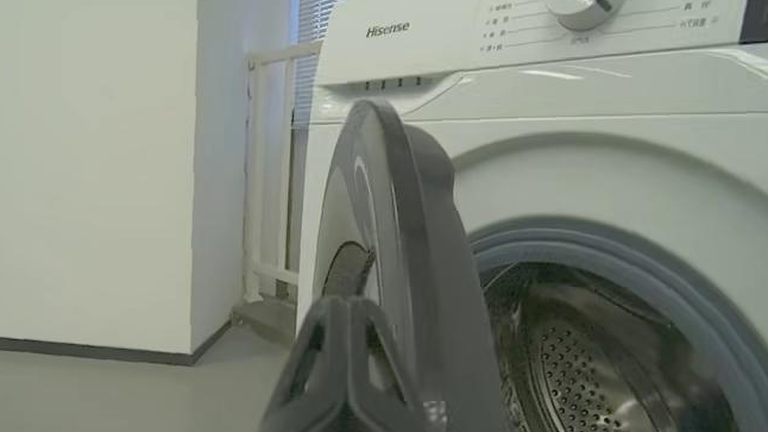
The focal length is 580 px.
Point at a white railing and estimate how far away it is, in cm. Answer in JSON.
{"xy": [272, 93], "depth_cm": 190.8}
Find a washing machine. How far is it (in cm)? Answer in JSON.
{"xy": [732, 102], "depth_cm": 31.1}
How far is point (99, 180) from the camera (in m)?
1.704
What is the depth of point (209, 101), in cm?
175.1
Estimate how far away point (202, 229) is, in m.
1.767
